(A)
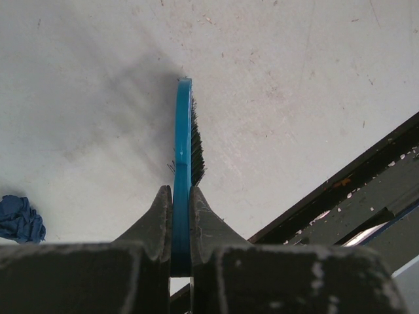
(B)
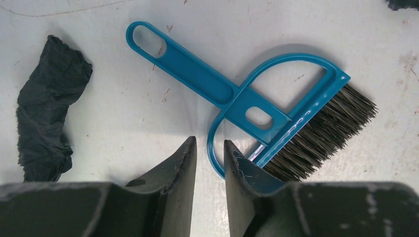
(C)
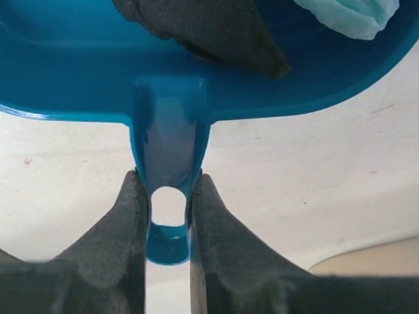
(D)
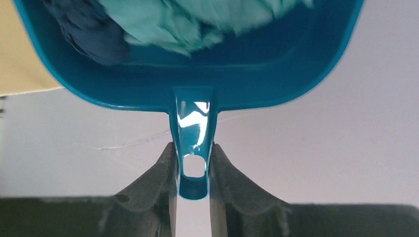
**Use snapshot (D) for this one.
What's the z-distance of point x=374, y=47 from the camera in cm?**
From where the picture was taken, point x=374, y=47 is about 14.3cm away.

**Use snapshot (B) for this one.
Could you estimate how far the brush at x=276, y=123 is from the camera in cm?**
Measured from the camera, the brush at x=276, y=123 is 14.6cm away.

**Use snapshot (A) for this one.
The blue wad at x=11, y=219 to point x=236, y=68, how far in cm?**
The distance separating the blue wad at x=11, y=219 and point x=236, y=68 is roughly 22.3cm.

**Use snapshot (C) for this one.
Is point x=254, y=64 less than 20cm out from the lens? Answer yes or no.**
yes

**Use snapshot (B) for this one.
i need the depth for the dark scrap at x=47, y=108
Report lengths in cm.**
From the lens, the dark scrap at x=47, y=108 is about 14.0cm away.

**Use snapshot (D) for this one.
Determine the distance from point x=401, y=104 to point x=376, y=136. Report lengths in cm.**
The 3D distance between point x=401, y=104 and point x=376, y=136 comes to 2.2cm.

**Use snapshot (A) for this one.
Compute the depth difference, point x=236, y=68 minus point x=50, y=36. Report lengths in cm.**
Along the optical axis, point x=236, y=68 is offset behind point x=50, y=36 by 4.0cm.

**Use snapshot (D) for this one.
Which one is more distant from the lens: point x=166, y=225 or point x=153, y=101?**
Between point x=166, y=225 and point x=153, y=101, the object deeper in the scene is point x=153, y=101.

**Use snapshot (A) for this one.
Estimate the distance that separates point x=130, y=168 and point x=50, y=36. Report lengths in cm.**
The Euclidean distance from point x=130, y=168 to point x=50, y=36 measures 11.9cm.

